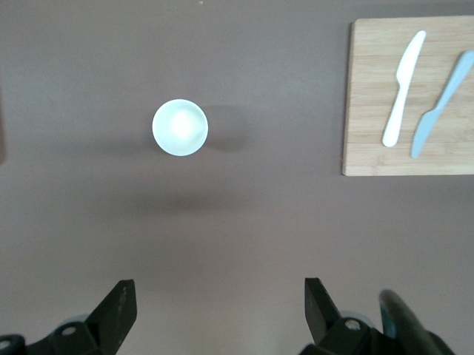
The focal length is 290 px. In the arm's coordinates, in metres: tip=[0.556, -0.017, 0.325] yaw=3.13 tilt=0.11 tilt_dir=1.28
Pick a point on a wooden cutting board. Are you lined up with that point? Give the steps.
Wooden cutting board: pixel (407, 96)
Where the gripper would land: (236, 171)
Gap right in the image ≈ 0.269 m
Gap up in the image ≈ 0.119 m
Image right, in the arm's axes = (cos(yaw), sin(yaw)) = (cos(3.13), sin(3.13)) = (-1.000, 0.012)
Image up, in the arm's axes = (-sin(yaw), cos(yaw)) = (-0.012, -1.000)
Move = gap right × image right + gap up × image up = 0.269 × (-1.000, 0.012) + 0.119 × (-0.012, -1.000) = (-0.270, -0.116) m
New position = tip + move = (0.556, -0.017) + (-0.270, -0.116) = (0.286, -0.133) m
Length of the move = √((-0.270)² + (-0.116)²) = 0.294 m
Lined up (within 0.02 m)? 0.294 ≥ 0.02, so no
